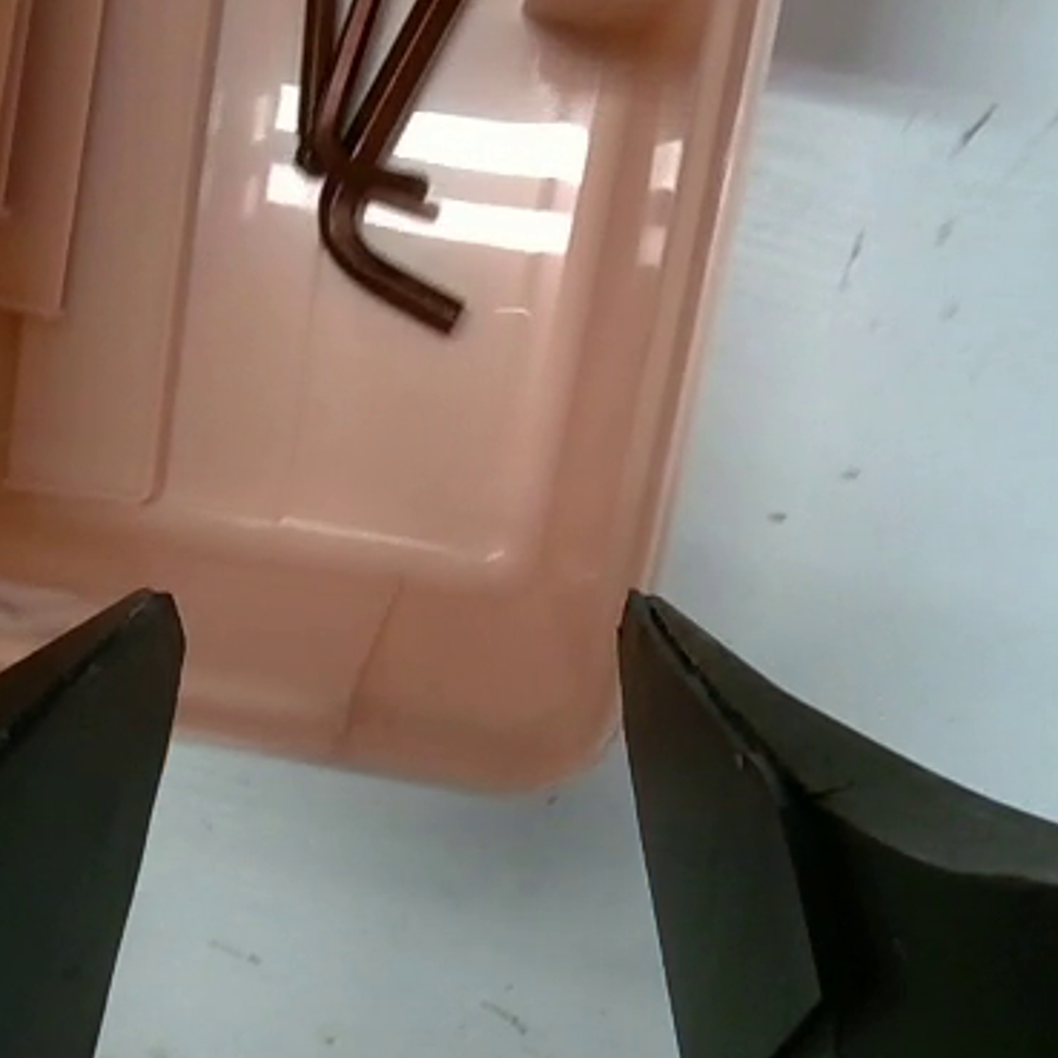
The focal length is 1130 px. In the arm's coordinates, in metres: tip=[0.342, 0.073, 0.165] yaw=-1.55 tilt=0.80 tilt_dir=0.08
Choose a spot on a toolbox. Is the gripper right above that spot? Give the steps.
Toolbox: at (474, 655)
Going straight down, the gripper lands at: (458, 506)
Offset right in the image ≈ 0.006 m
Offset up in the image ≈ -0.027 m
Image right, in the arm's axes = (cos(yaw), sin(yaw)) = (cos(-1.55), sin(-1.55)) = (0.021, -1.000)
Image up, in the arm's axes = (-sin(yaw), cos(yaw)) = (1.000, 0.021)
Move = offset right × image right + offset up × image up = 0.006 × (0.021, -1.000) + (-0.027) × (1.000, 0.021) = (-0.027, -0.007) m
New position = tip + move = (0.342, 0.073) + (-0.027, -0.007) = (0.315, 0.066) m
Distance to move = √((-0.027)² + (-0.007)²) = 0.028 m
Lined up (within 0.02 m)? 0.028 ≥ 0.02, so no
